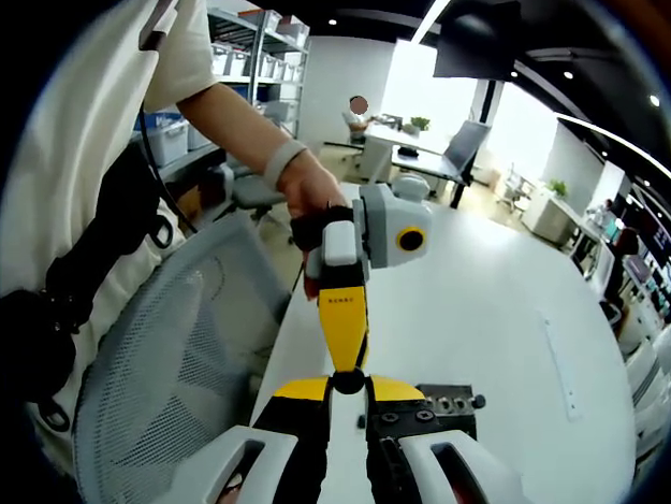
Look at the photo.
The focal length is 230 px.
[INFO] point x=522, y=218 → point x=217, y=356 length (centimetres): 424.4
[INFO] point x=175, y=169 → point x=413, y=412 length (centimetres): 141.7
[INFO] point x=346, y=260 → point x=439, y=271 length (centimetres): 37.5
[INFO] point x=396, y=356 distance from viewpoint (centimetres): 29.0
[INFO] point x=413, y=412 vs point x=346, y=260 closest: point x=413, y=412
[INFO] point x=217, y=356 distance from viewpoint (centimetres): 23.4
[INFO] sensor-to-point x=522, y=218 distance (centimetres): 284.8
